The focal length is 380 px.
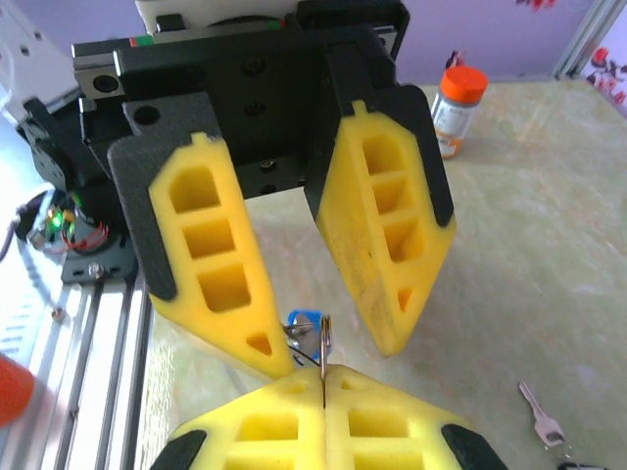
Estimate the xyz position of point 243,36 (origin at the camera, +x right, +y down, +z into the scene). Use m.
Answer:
(-0.020, -0.056, 0.106)

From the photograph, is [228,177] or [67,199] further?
[67,199]

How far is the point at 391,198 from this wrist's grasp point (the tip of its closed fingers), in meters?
0.05

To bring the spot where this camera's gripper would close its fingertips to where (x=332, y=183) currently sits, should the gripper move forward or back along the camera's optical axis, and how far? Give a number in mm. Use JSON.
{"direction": "forward", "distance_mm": 26}

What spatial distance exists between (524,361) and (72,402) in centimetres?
40.3

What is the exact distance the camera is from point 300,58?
0.11m

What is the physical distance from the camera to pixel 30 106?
294mm

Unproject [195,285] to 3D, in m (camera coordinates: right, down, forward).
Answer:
(-0.027, 0.011, 0.086)

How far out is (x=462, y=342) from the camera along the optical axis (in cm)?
36.5

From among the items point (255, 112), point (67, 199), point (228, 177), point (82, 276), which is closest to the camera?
point (228, 177)

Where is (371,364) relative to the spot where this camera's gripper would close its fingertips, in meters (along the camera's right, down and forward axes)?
(0.049, 0.081, 0.255)

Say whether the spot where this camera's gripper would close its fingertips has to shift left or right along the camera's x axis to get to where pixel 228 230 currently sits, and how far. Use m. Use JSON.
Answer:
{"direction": "left", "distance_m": 0.023}

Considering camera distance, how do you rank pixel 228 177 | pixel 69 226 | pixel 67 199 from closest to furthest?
1. pixel 228 177
2. pixel 69 226
3. pixel 67 199

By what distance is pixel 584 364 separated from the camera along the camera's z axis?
358 mm

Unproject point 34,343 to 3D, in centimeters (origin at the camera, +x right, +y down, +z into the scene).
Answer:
(-25.5, 9.7, 34.1)

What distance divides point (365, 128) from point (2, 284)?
1.419ft

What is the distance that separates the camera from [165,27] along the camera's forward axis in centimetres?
11.6

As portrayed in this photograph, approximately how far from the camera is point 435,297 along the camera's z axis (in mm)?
393

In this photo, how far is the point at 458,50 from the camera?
0.69m

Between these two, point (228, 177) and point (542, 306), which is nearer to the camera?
point (228, 177)

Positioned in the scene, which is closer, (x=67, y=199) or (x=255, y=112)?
(x=255, y=112)

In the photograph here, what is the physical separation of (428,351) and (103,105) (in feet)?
1.09

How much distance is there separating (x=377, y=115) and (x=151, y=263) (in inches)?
2.69

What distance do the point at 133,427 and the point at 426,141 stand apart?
328 mm

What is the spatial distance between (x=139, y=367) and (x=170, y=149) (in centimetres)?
31.0

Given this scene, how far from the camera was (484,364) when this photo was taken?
0.35 m

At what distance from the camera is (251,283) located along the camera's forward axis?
8.9cm
